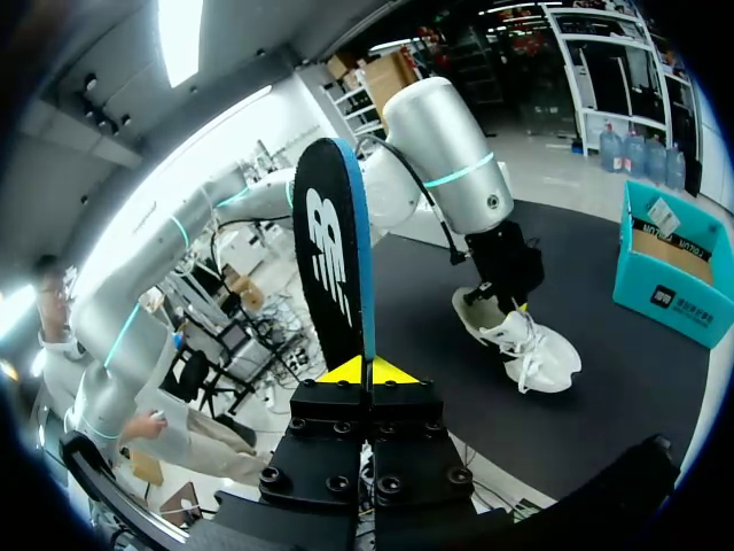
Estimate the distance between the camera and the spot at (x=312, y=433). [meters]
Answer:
0.07
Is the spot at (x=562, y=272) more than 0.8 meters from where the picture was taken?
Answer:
No.
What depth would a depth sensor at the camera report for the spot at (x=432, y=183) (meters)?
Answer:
0.26
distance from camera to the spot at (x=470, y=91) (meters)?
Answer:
3.09
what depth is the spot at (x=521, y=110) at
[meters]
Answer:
2.69
